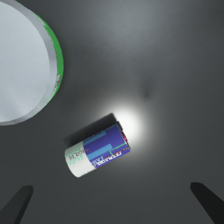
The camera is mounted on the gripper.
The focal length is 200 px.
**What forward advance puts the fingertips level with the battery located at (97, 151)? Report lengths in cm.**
5 cm.

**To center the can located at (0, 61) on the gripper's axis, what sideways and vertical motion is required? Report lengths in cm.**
7 cm left and 6 cm up.

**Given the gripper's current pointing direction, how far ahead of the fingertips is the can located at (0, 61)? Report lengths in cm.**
4 cm.

